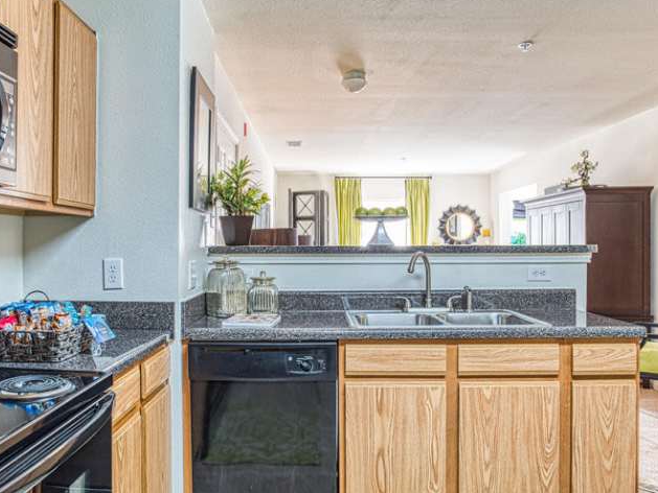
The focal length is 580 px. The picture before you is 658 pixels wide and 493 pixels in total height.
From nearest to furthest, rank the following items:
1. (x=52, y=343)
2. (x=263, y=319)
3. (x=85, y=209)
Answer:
(x=52, y=343) → (x=85, y=209) → (x=263, y=319)

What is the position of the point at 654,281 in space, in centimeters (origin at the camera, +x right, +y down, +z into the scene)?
(264, 29, 511)

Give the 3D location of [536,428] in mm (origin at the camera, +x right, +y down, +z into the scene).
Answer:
(793, 709, 2353)

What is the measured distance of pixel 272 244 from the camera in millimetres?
3064

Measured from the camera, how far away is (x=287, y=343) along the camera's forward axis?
2.24 metres

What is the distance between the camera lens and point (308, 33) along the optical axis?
320cm

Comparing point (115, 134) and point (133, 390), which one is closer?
point (133, 390)

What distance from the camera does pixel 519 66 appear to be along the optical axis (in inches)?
155

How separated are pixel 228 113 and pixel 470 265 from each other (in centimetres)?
195

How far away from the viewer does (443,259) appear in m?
2.98

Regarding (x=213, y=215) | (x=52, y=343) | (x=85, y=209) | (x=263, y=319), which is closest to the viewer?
(x=52, y=343)

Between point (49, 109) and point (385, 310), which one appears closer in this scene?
point (49, 109)

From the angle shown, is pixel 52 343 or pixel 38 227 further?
pixel 38 227

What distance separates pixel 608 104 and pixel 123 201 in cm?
424

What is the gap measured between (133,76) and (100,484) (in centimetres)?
152

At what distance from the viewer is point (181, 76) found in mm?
2283

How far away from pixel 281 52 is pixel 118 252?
1819 mm

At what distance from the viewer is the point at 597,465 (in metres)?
2.38

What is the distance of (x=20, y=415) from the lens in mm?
1145

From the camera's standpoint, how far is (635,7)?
9.81 feet

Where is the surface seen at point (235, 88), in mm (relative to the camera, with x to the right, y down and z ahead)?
(-687, -1157, 4239)

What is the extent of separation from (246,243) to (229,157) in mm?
1008

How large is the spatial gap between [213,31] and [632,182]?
4.04m
